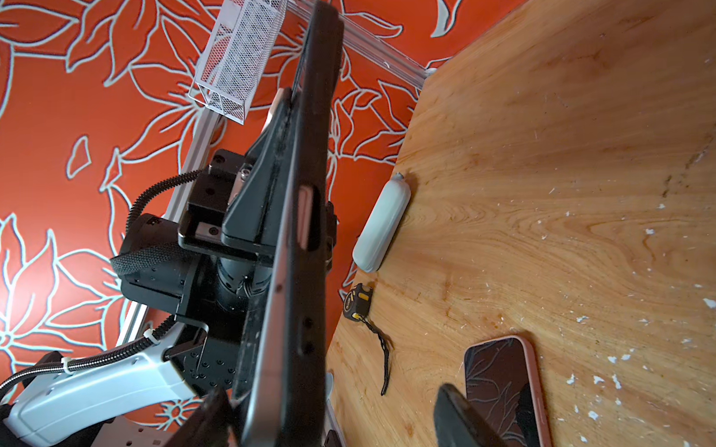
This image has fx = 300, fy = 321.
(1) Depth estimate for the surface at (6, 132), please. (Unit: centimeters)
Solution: Looks like 52.5 cm.
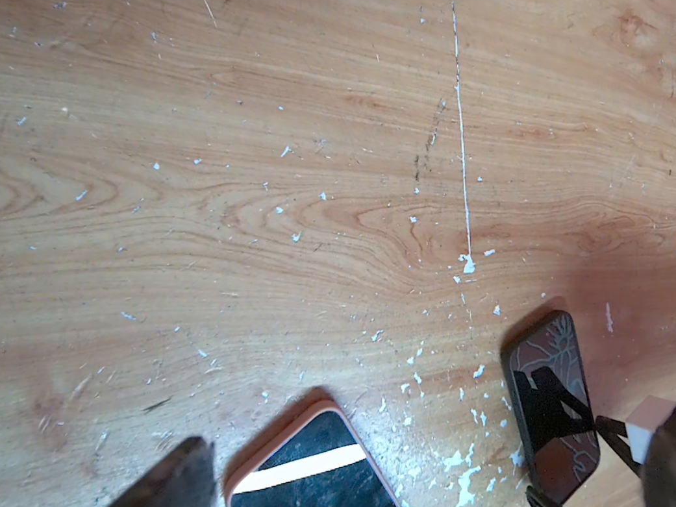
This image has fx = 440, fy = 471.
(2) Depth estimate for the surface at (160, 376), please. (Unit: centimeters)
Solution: Looks like 25.1 cm.
